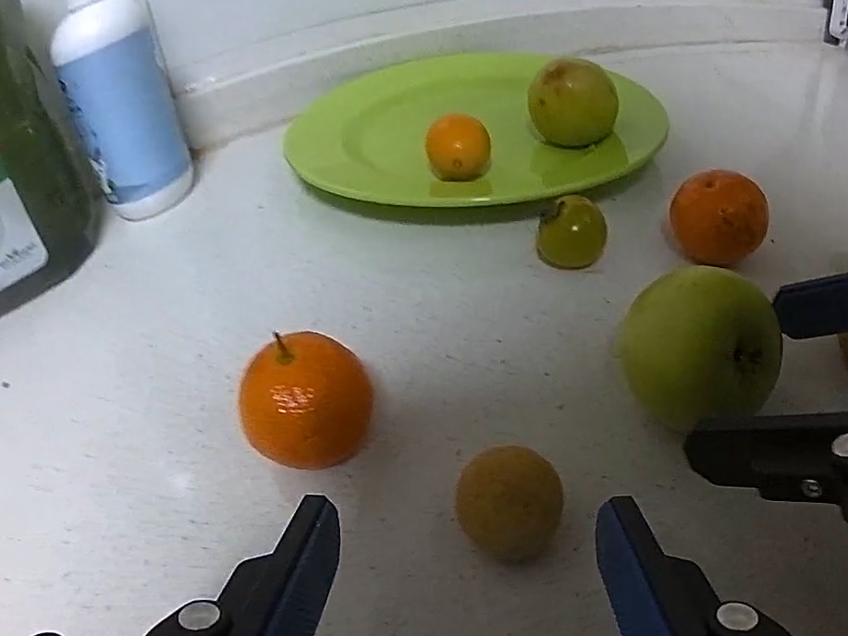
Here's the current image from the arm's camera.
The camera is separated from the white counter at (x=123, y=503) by 16.3 centimetres.
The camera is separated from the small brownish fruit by 13.3 centimetres.
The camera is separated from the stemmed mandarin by 14.9 centimetres.
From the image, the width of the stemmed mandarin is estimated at 4.0 centimetres.
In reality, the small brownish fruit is 2.7 centimetres wide.
